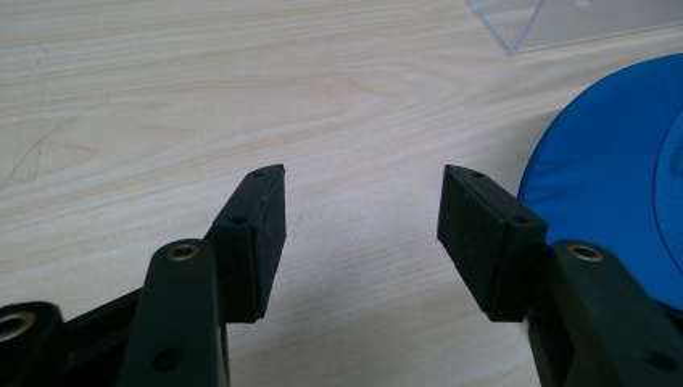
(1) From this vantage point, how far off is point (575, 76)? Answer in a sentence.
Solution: The camera is 19.7 cm from point (575, 76).
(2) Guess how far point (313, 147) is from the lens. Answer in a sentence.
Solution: The camera is 16.0 cm from point (313, 147).
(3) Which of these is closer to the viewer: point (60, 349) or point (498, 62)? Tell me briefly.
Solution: Looks like point (60, 349).
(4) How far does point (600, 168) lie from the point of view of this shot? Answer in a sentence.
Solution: It's roughly 13.4 cm from the lens.
